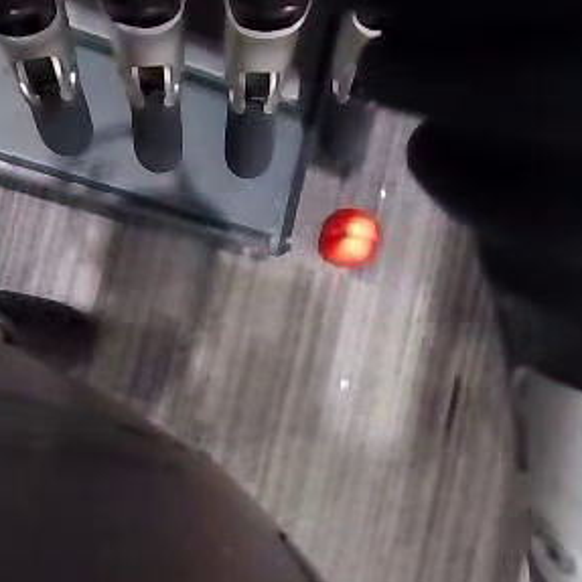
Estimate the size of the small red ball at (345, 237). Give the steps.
Real size ≈ 5.3 cm
Endpoints: (319, 237), (380, 237)
Apparent size = 380 - 319 = 61 px
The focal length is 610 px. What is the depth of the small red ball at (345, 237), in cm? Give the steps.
Distance from the camera = focal length * real size / apparent size = 610 * 5.3 / 61 = 53.0 cm
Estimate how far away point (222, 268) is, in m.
0.56
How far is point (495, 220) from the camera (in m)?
0.07
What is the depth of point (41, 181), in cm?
44.1
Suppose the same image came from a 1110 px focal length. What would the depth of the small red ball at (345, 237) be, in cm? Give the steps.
Distance from the camera = focal length * real size / apparent size = 1110 * 5.3 / 61 = 96.4 cm
